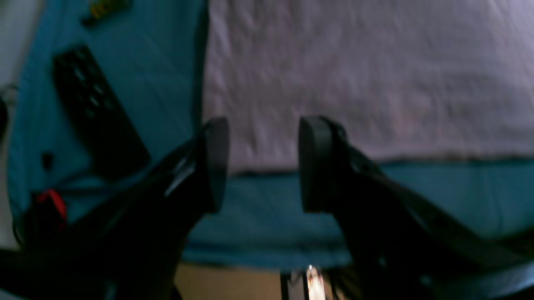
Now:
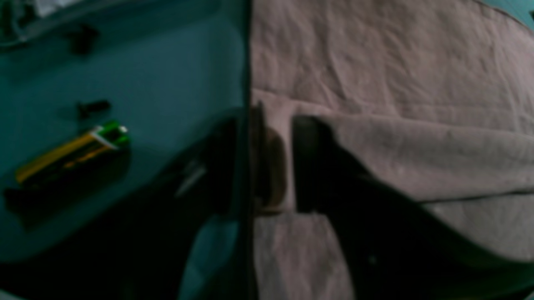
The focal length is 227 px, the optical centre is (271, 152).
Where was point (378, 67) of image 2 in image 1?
out of view
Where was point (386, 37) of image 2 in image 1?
out of view
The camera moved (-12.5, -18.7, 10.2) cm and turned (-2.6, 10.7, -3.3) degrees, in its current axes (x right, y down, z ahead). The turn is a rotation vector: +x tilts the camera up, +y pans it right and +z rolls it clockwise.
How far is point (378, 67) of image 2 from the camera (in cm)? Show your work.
Match in image 1: out of view, so can't triangulate
Depth ~ 16.3 cm
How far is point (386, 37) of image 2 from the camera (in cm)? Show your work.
Match in image 1: out of view, so can't triangulate
Depth ~ 17.4 cm
